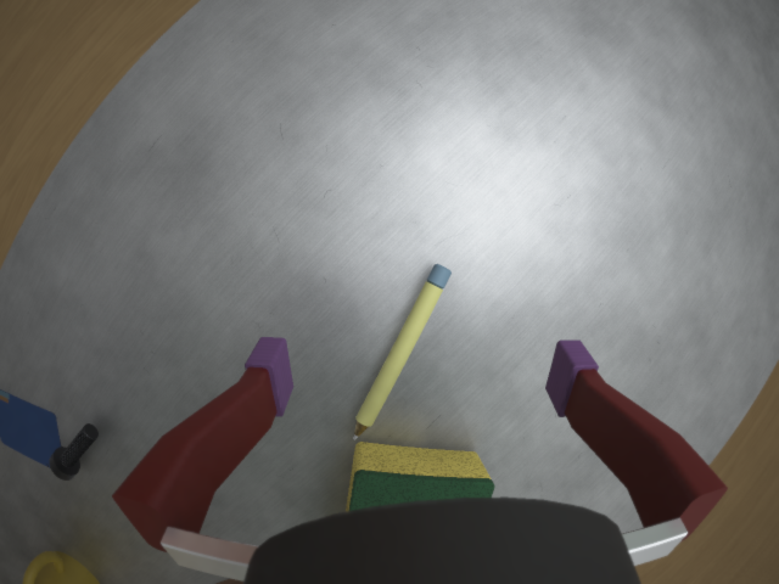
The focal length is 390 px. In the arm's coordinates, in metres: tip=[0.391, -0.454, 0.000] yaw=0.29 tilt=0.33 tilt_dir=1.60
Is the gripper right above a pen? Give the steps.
Pen: at (402, 348)
Where the gripper would land: (409, 340)
Offset right in the picture: about -0.004 m
Offset up in the picture: about -0.004 m
Picture right, in the arm's axes = (cos(yaw), sin(yaw)) = (cos(0.29), sin(0.29)) = (0.958, 0.286)
Picture up, in the arm's axes = (-sin(yaw), cos(yaw)) = (-0.286, 0.958)
Move = offset right * picture right + offset up * picture up = -0.004 * (0.958, 0.286) + (-0.004) * (-0.286, 0.958) = (-0.003, -0.005) m
Target = tip + move = (0.391, -0.454) + (-0.003, -0.005) = (0.388, -0.459) m
Distance to move = sqrt((-0.003)^2 + (-0.005)^2) = 0.006 m
Lined up (within 0.02 m)? 0.006 < 0.02, so yes
